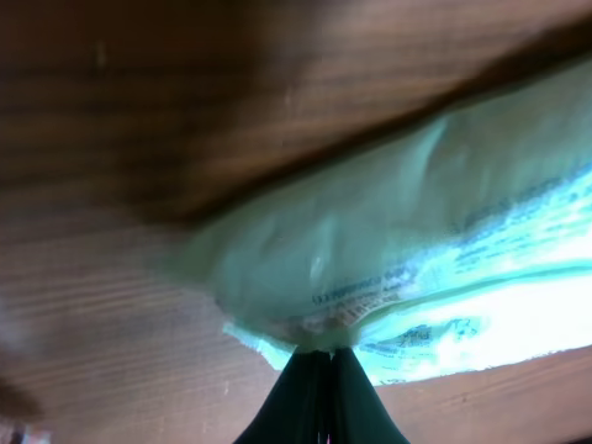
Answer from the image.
Figure out whether the surface at <77, 170> or the surface at <200, 316> is nearer the camera.
A) the surface at <200, 316>
B) the surface at <77, 170>
=> B) the surface at <77, 170>
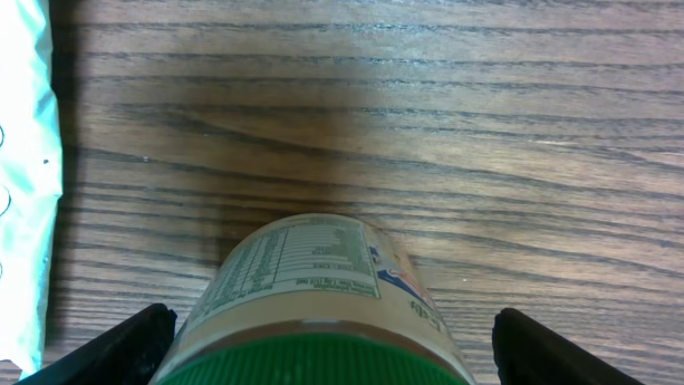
Figure out whether the surface at <578, 202> or the surface at <220, 297> is nearer the camera.
A) the surface at <220, 297>
B) the surface at <578, 202>
=> A) the surface at <220, 297>
